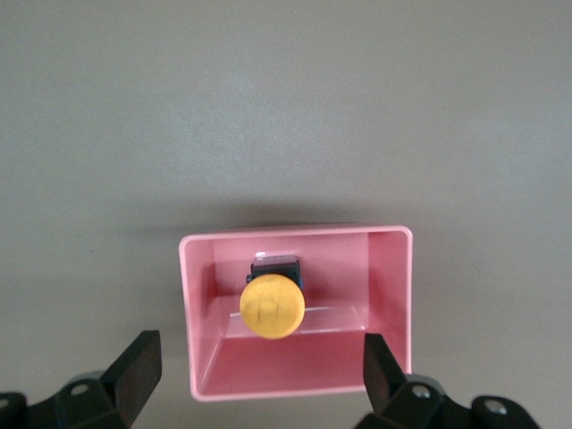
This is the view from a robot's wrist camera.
For a two-finger grasp, how wide is the pink tray? Answer in centimeters. Answer in JSON.
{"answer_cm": 14.3}
Which is closer: the yellow button, the pink tray? Answer in JSON.
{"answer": "yellow button"}
Judging by the image, how wide do you think the yellow button is? Answer in centimeters. Answer in JSON.
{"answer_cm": 3.8}
